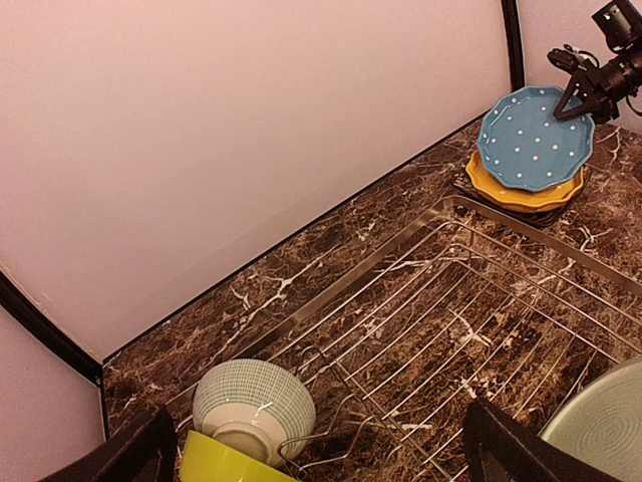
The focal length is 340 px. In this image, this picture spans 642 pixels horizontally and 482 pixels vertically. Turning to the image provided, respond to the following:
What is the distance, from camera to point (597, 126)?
21.06 inches

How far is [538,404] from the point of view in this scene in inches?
10.23

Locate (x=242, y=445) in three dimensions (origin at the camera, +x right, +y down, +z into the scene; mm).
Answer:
(-52, 151, 222)

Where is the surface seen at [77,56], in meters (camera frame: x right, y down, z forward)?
(-0.309, -0.243, 0.333)

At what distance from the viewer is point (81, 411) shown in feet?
1.345

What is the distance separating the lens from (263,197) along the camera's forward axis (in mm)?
565

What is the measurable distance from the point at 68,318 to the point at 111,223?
195 millimetres

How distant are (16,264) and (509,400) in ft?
2.202

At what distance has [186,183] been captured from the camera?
0.489m

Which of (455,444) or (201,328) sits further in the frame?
(201,328)

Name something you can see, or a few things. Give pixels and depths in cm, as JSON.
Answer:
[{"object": "bowls", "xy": [253, 401], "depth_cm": 24.2}]

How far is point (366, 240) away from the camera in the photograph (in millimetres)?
522

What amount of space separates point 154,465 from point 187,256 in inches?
19.39

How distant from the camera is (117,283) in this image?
1.629 feet

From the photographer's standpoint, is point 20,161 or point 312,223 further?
point 312,223

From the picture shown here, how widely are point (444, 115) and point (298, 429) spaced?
26.79 inches

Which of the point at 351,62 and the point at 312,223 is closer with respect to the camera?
the point at 351,62

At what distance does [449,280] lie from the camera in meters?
0.413
